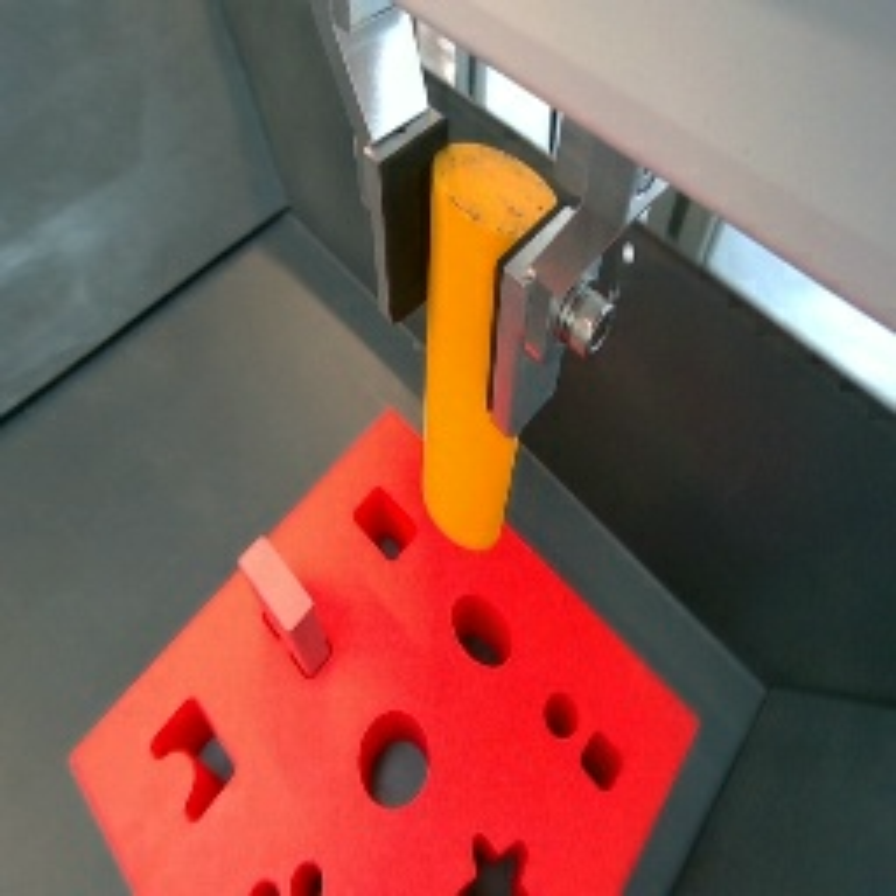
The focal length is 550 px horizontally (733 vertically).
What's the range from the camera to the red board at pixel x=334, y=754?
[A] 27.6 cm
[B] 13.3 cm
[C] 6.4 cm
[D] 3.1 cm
A
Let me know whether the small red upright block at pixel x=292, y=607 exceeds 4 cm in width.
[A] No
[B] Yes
A
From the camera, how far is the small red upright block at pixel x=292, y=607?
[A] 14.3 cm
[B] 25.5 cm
B
